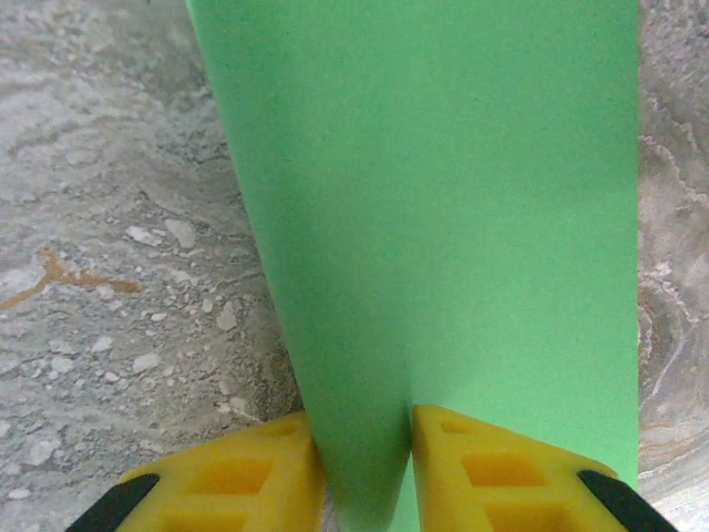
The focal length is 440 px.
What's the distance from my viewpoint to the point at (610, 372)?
Approx. 11.7 cm.

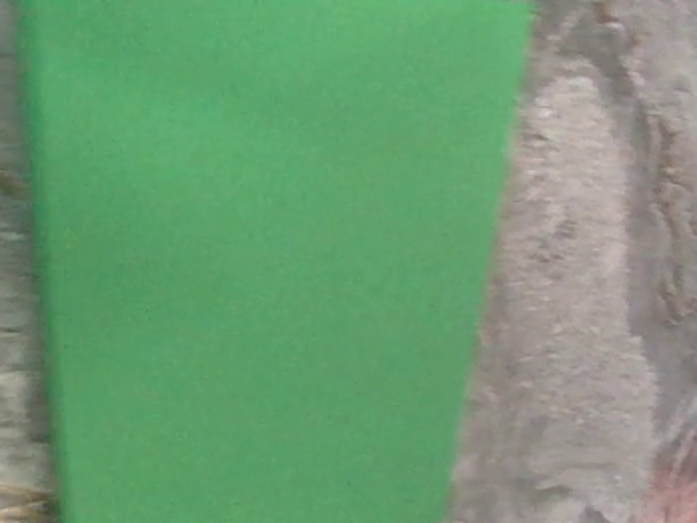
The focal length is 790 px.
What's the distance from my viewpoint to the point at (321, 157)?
Approx. 13.8 cm.

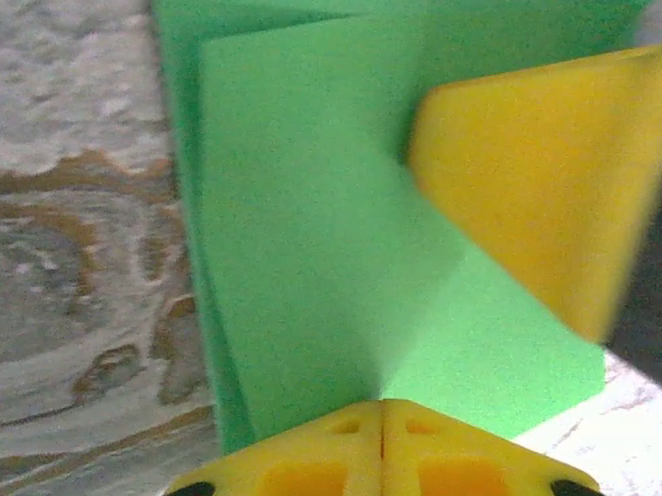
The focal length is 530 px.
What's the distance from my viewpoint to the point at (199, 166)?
Approx. 6.8 cm.

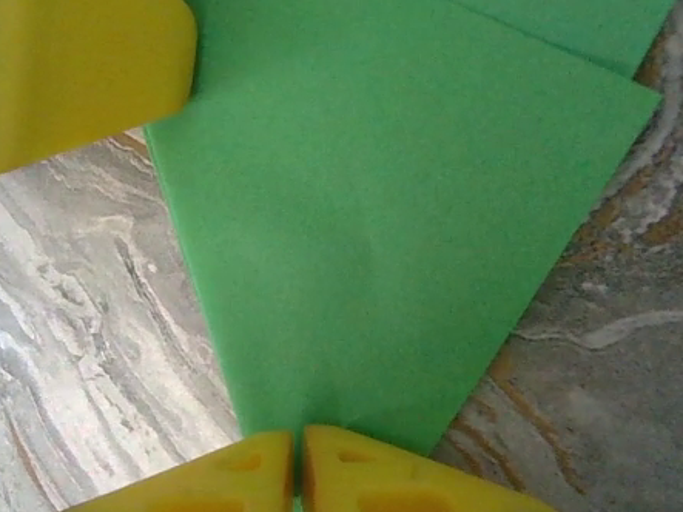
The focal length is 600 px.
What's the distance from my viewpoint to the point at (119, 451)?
Approx. 11.4 cm.

